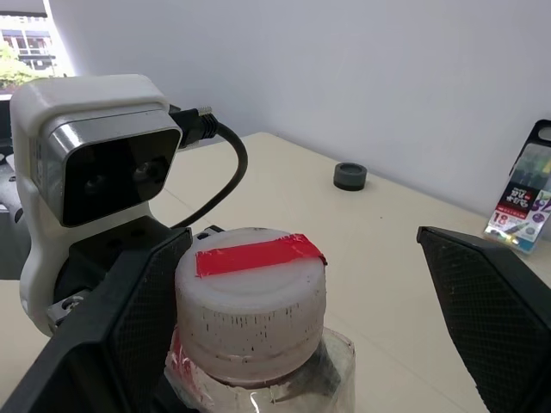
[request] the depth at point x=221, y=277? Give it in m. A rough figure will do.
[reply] 0.09
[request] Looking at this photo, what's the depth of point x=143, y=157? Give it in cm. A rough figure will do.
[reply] 11
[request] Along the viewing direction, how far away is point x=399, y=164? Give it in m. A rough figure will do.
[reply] 0.67
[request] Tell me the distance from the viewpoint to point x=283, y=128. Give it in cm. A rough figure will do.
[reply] 83
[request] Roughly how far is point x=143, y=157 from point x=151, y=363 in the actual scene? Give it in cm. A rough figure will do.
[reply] 7
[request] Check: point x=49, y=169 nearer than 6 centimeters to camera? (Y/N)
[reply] N.
